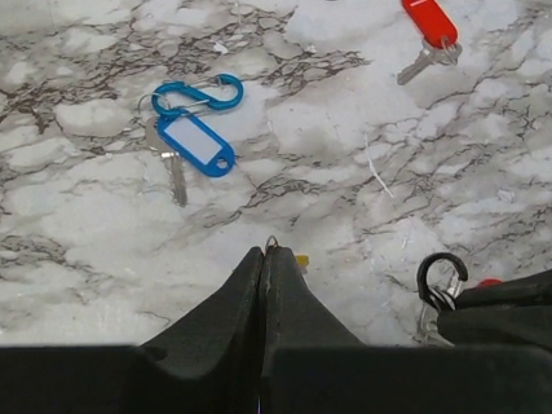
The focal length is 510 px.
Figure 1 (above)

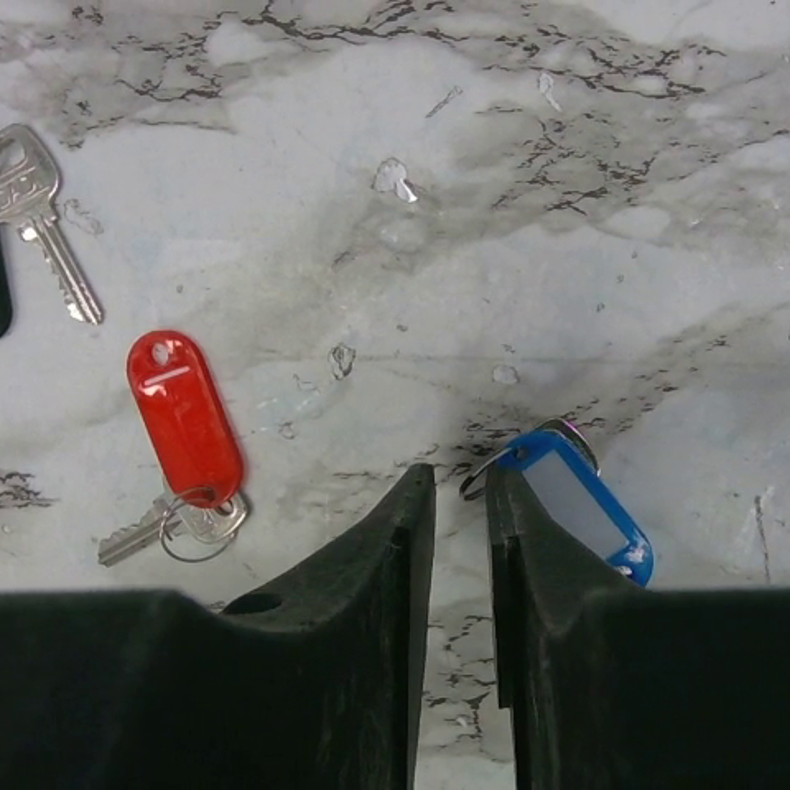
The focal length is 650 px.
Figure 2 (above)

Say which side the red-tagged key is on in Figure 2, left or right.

left

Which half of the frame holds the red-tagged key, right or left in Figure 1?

right

